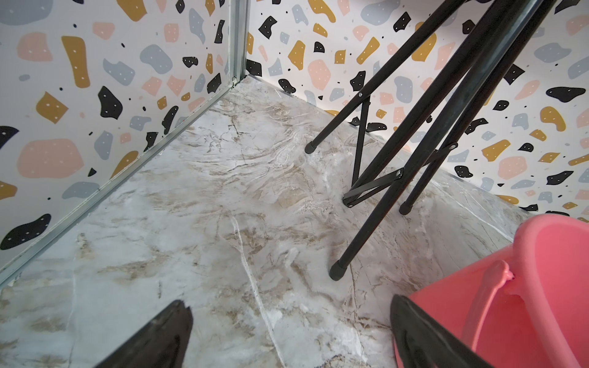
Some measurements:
the pink bucket at (525, 287) along-axis offset from the jaw tips (mm) = 29
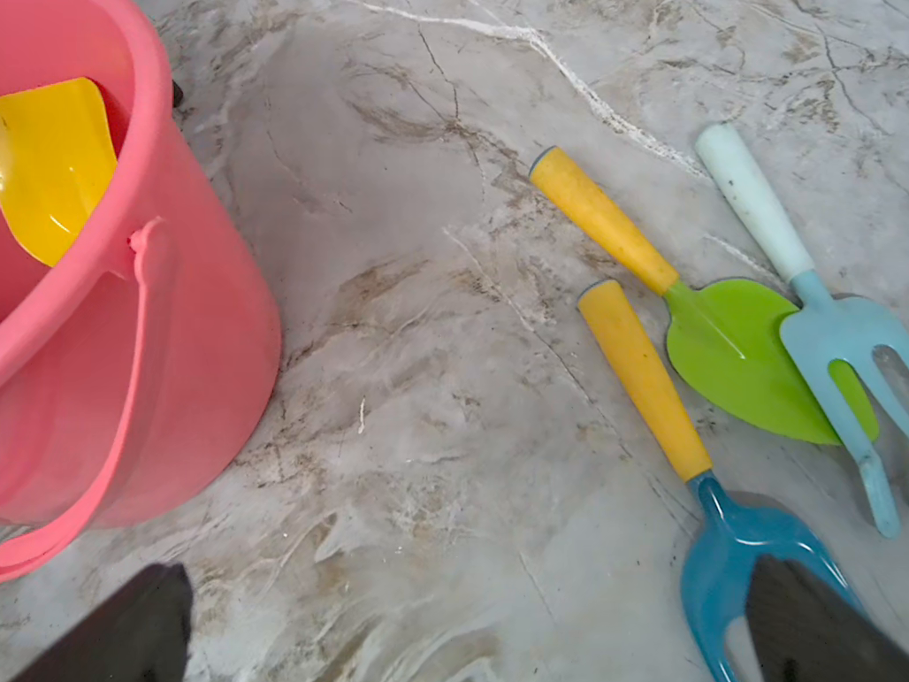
the pale rake at (859, 358) along-axis offset from the jaw tips (mm) = 181
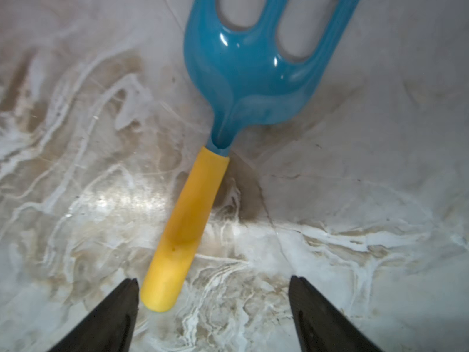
the yellow handle along-axis offset from the jaw tips (mm) = 22
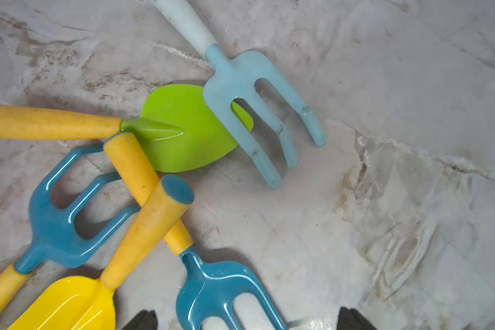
the pale-blue rake along-axis offset from the jaw tips (mm) = 150
